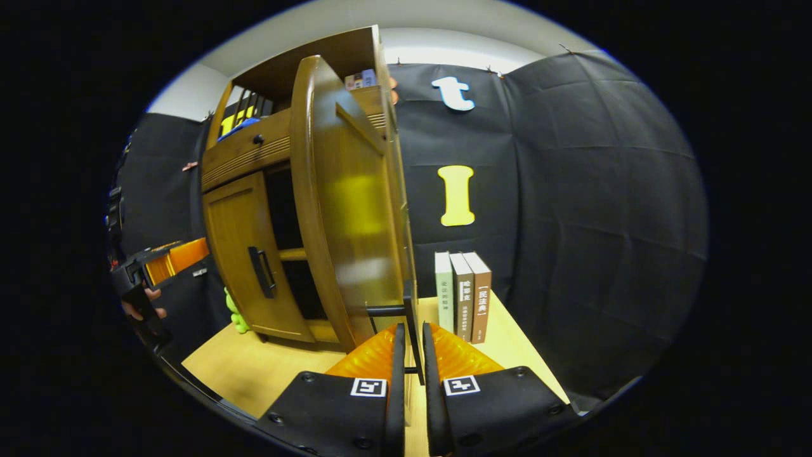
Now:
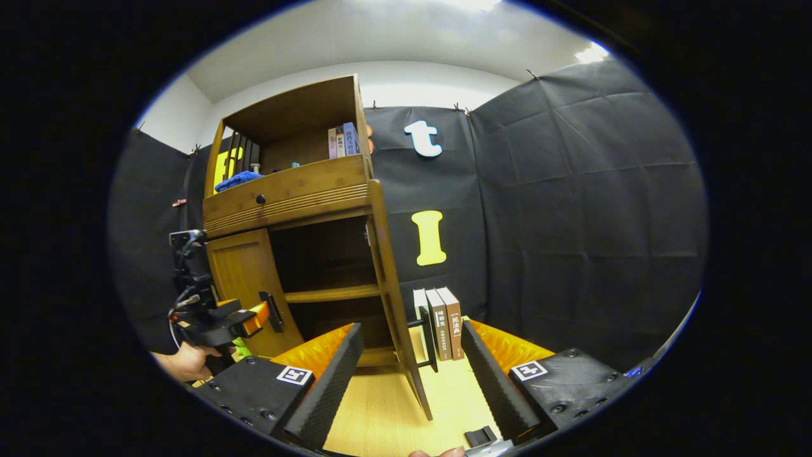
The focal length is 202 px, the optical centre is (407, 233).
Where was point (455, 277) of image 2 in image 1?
[483, 243]
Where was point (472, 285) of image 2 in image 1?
[500, 255]
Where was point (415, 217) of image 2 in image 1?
[442, 171]
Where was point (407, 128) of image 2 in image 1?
[435, 82]
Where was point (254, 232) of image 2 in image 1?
[249, 177]
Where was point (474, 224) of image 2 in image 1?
[507, 188]
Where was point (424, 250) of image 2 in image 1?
[450, 208]
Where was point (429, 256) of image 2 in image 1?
[456, 216]
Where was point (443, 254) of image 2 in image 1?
[472, 215]
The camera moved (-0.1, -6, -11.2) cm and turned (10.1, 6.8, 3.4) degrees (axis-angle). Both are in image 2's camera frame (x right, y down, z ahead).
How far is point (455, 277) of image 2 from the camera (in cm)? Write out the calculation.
In image 1: (483, 243)
Lens distortion: too large to triangulate
Estimated depth ~ 110.8 cm
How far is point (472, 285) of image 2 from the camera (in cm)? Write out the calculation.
In image 1: (500, 255)
Lens distortion: too large to triangulate
Estimated depth ~ 112.8 cm
